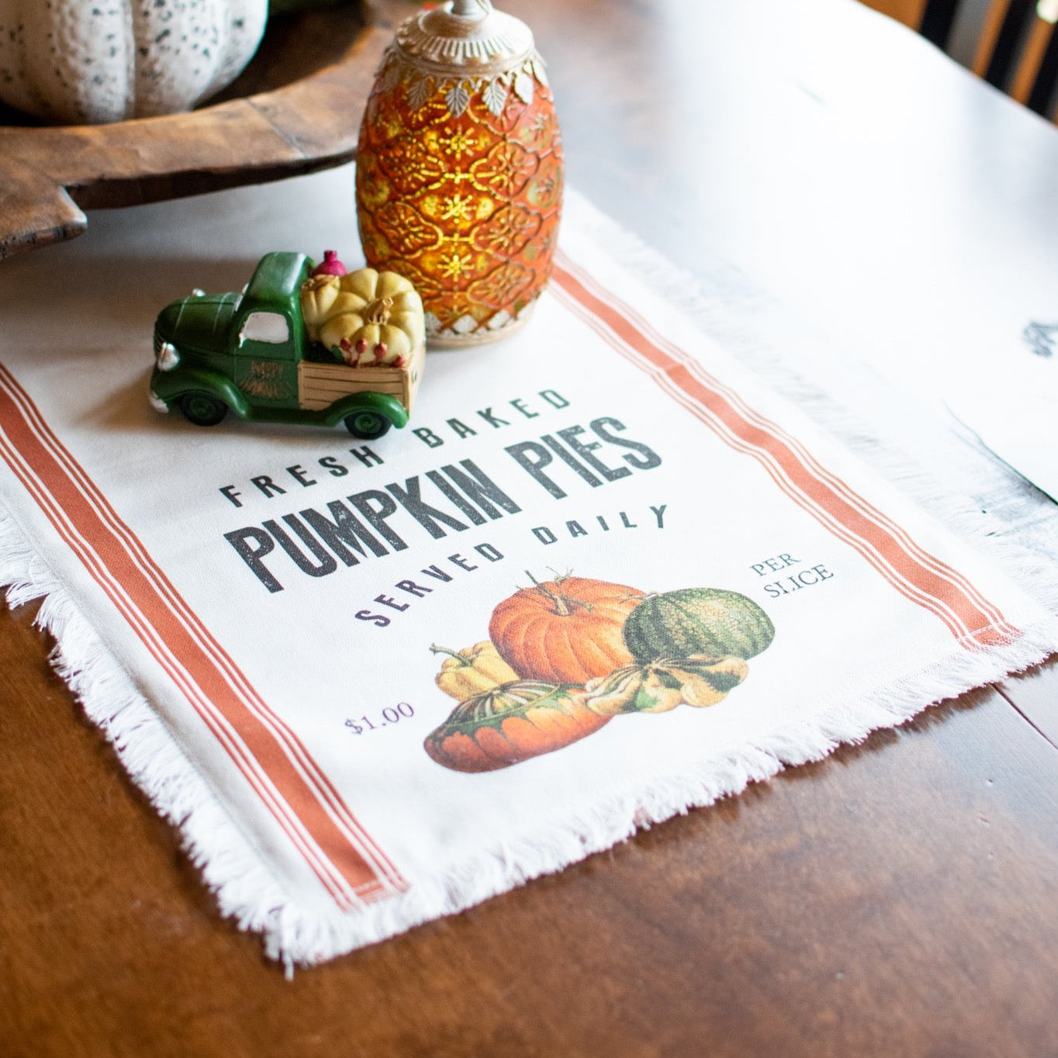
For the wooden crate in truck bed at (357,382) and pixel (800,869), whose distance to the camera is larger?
The wooden crate in truck bed at (357,382).
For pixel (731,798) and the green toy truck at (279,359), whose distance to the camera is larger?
The green toy truck at (279,359).
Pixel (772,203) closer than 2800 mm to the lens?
Yes.
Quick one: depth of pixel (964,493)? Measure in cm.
Around 91.9 cm.
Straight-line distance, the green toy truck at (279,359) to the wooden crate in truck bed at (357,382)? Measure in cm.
Around 3.8 cm.
